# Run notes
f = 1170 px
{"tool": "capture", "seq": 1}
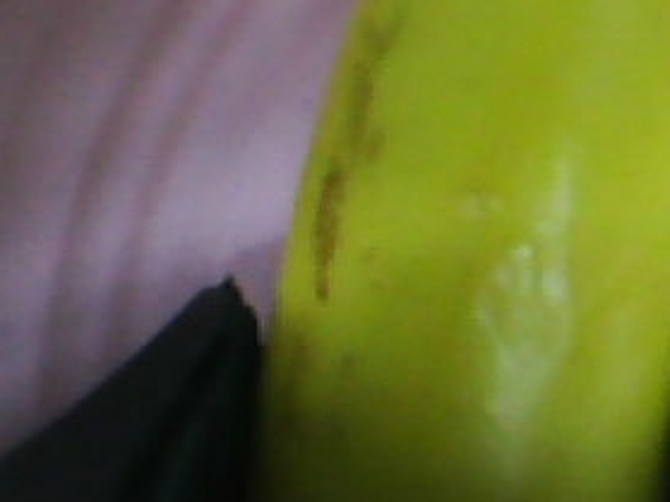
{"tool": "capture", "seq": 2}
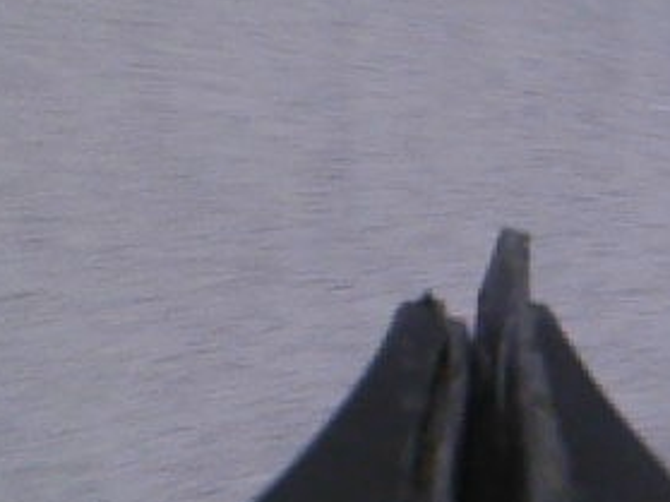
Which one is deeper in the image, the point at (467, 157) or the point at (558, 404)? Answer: point at (467, 157)
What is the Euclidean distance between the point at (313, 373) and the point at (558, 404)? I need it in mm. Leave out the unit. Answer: 356
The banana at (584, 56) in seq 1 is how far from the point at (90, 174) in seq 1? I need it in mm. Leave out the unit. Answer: 59
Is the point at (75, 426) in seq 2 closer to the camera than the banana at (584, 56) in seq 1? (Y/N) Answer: N
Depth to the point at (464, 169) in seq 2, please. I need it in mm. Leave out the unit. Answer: 528
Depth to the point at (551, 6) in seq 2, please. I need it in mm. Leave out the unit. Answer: 618
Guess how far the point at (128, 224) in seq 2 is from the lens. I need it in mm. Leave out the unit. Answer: 513
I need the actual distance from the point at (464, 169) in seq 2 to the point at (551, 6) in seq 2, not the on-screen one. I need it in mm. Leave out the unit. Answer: 143
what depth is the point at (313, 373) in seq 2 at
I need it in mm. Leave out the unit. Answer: 450
